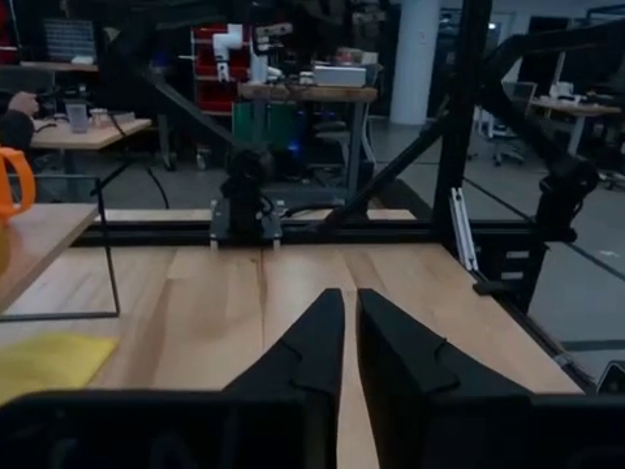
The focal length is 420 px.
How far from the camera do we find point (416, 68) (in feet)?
16.415

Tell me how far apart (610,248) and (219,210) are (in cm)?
319.2

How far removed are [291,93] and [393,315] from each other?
94.56 inches

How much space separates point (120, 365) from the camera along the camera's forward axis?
45.6 centimetres

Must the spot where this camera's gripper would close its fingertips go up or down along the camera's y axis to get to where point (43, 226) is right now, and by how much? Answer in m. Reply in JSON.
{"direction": "up", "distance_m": 0.029}

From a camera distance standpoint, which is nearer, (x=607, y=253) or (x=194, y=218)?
(x=194, y=218)

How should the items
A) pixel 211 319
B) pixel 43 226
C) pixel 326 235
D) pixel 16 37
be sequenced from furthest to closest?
pixel 16 37, pixel 326 235, pixel 211 319, pixel 43 226

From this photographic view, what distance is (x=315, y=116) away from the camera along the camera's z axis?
3052mm

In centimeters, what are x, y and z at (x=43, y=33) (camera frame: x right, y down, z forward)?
(-268.7, -201.1, 422.7)

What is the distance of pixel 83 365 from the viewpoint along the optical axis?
1.456 feet

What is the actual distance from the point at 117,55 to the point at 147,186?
3072mm

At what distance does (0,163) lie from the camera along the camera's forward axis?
37.6cm

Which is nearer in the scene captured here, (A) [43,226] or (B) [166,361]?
(A) [43,226]

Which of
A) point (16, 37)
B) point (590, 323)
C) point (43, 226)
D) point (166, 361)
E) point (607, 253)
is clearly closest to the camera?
point (43, 226)

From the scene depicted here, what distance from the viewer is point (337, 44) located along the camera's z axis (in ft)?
1.732

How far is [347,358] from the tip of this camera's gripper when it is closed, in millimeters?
395

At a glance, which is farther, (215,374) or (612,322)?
(612,322)

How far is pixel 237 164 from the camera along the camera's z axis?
0.689 metres

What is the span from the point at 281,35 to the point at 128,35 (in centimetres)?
27.2

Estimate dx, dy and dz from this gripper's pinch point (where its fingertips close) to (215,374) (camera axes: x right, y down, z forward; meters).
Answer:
(-0.115, 0.129, 0.340)

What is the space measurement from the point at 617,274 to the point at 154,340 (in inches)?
116.99

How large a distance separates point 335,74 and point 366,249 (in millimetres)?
1993

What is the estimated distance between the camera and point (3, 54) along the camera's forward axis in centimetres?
417.0

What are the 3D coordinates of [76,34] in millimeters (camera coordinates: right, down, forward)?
(-2385, -2018, 4269)

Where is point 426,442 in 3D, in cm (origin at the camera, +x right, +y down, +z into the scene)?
(1.6, 3.0, 5.9)

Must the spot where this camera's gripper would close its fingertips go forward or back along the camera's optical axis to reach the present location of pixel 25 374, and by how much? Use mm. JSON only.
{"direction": "forward", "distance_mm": 308}

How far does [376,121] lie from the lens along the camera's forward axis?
5256 mm
